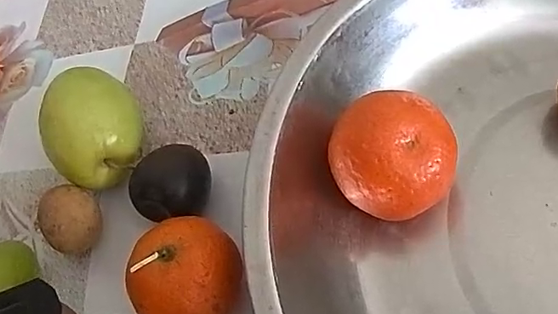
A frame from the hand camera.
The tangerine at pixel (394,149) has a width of 4 cm.
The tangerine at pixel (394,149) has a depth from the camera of 15 cm.
